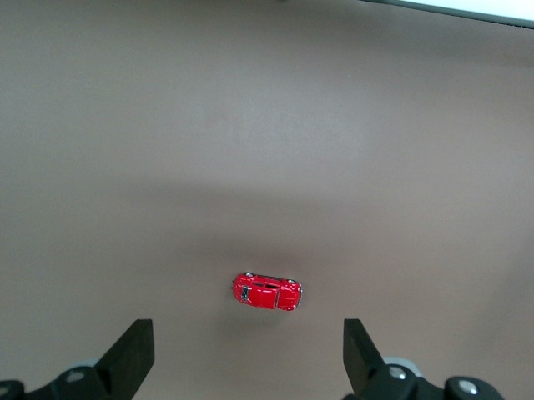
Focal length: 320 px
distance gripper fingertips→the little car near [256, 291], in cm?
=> 31.2 centimetres
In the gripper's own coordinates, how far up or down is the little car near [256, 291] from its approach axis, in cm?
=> 9.1 centimetres down
